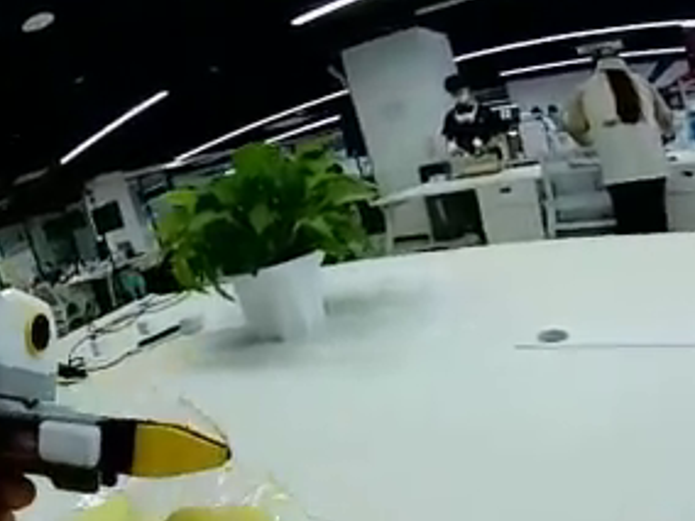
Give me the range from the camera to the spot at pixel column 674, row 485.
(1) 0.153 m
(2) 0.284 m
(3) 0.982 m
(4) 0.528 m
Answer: (2)
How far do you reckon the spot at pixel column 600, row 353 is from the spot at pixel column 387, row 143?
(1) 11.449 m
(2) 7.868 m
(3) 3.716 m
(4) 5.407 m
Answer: (4)
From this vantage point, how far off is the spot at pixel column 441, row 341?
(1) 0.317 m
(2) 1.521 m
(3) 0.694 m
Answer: (3)
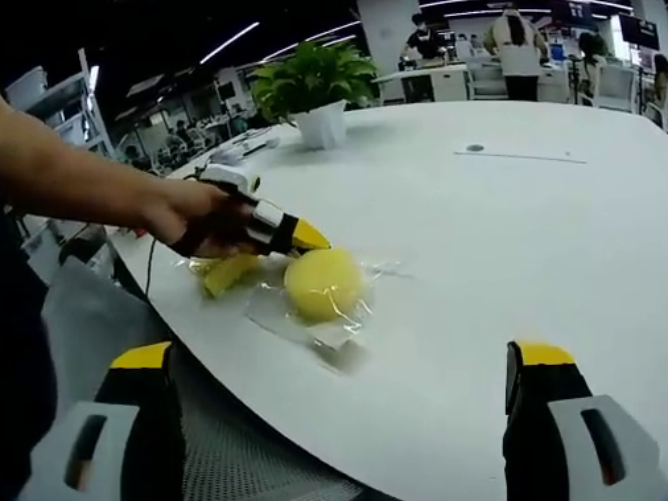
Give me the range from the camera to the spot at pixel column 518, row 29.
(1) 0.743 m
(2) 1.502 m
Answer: (2)
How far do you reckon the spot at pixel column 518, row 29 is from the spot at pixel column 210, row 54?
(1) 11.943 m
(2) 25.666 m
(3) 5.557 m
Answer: (3)
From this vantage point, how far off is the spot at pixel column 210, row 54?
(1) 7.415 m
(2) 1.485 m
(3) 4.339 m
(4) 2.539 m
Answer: (3)
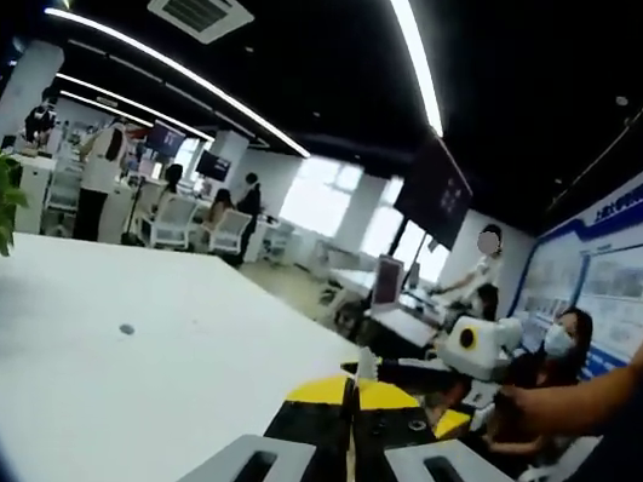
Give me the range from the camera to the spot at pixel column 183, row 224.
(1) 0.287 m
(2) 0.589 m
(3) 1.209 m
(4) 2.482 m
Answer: (4)
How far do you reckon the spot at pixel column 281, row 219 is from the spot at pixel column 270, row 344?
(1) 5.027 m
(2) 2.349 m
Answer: (1)
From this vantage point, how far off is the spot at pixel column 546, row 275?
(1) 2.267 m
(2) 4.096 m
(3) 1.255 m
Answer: (1)
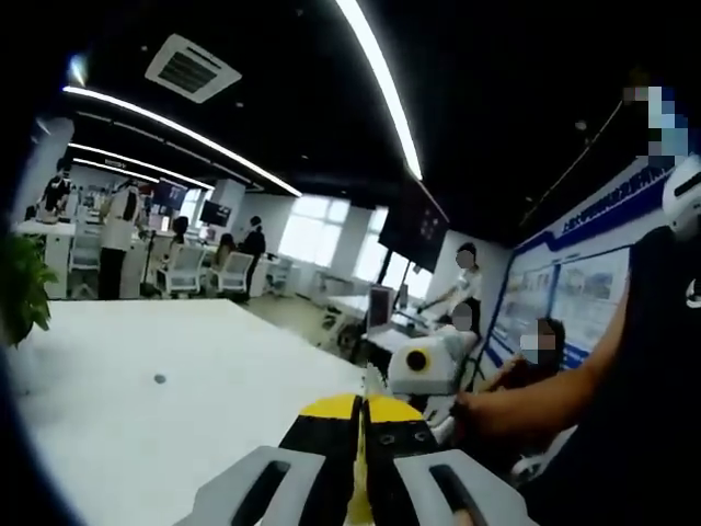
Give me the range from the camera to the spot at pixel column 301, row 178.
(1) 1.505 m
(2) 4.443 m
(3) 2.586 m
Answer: (2)
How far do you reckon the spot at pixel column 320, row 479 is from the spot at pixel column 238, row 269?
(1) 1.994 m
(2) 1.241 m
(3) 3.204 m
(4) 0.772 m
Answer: (3)
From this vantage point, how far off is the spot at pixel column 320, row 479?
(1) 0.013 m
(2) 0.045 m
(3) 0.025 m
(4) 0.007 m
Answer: (2)
